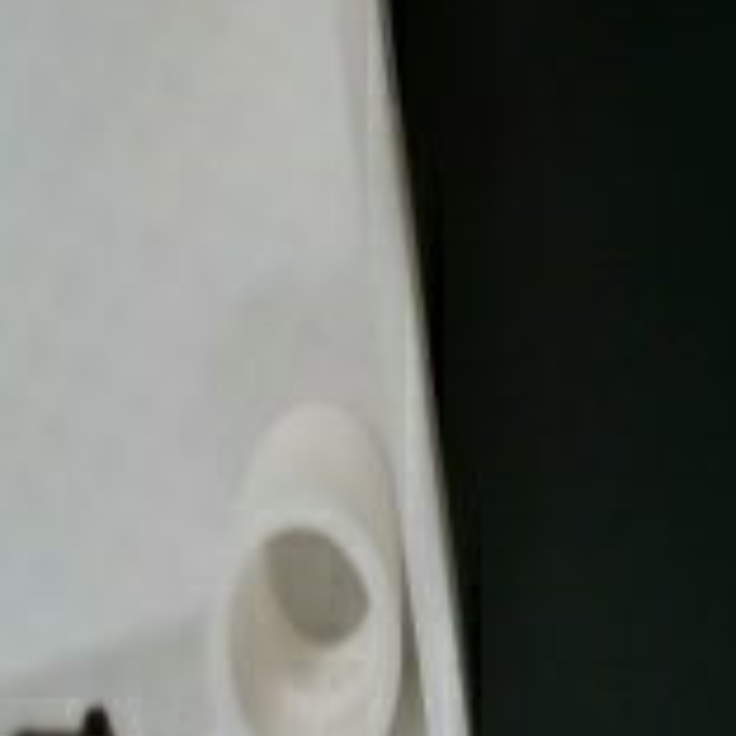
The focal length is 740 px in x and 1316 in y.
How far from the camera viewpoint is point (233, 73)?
0.13 meters

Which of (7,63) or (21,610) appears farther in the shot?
(21,610)

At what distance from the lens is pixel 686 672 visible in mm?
154

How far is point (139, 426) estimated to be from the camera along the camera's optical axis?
149 millimetres

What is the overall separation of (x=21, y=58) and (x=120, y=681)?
2.88 inches

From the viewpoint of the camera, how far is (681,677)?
0.15 meters

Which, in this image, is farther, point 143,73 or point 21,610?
point 21,610

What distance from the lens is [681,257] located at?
0.460ft

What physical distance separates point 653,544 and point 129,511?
0.11 metres

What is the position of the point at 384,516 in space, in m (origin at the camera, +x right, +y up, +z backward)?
(0.003, -0.015, -0.133)

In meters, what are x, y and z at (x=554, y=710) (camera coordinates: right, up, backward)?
(0.040, -0.041, -0.157)

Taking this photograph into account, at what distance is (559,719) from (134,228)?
0.10 m

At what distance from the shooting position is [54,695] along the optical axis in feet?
0.53

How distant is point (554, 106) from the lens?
0.14m

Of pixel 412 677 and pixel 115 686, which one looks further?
pixel 115 686

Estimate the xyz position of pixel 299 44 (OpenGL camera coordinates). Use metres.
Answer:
(-0.012, 0.032, -0.132)

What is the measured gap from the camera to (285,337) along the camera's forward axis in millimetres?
143

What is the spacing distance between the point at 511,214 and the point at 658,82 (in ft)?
0.10

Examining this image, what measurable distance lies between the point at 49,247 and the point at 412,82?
7.1 cm

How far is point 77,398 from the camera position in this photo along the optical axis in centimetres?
14.8

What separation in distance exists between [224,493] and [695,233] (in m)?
0.10
